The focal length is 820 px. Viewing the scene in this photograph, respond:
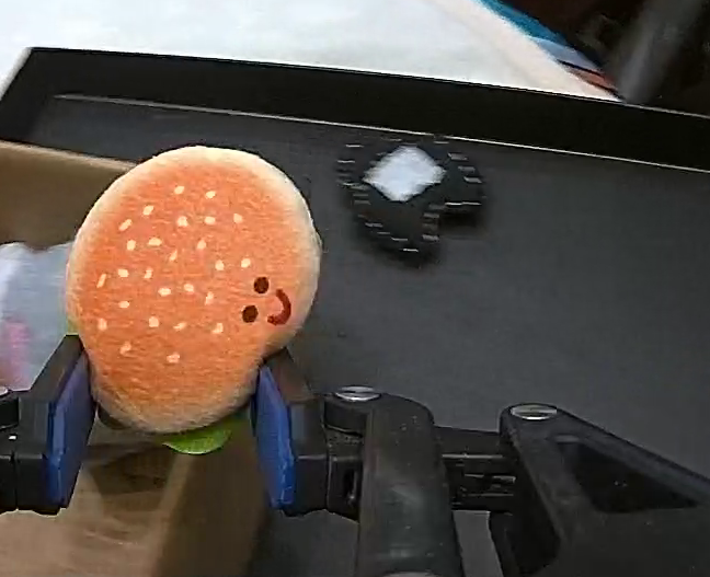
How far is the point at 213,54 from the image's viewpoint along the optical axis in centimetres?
41.2

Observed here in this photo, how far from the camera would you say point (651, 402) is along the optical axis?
0.31 meters

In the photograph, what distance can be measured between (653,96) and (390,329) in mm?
494

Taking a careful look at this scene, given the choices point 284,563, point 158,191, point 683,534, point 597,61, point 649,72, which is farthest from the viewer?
point 597,61

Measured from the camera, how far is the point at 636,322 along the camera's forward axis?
323 mm

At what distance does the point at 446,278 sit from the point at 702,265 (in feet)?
0.37

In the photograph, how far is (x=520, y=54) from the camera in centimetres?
38.4

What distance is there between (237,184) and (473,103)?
24.5 cm

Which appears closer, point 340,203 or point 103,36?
point 340,203

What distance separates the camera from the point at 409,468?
0.09 meters

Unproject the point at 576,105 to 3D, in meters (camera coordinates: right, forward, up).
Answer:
(0.099, 0.341, 0.075)

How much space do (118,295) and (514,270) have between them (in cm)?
24.1

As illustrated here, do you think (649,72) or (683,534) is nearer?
(683,534)

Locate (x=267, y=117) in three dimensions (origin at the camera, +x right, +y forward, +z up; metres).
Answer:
(-0.041, 0.384, 0.082)

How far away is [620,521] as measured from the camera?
0.07 metres

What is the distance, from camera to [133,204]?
12.5 centimetres

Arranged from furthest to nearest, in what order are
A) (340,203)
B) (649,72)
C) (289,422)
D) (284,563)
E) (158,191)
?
1. (649,72)
2. (340,203)
3. (284,563)
4. (158,191)
5. (289,422)

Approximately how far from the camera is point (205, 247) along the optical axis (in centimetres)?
12.4

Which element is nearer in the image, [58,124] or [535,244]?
[535,244]

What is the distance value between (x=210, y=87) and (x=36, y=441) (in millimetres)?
307

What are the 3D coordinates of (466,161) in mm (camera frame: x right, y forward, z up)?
(49, 353, 54)

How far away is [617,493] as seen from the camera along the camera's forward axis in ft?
0.28

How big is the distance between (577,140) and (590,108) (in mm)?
19
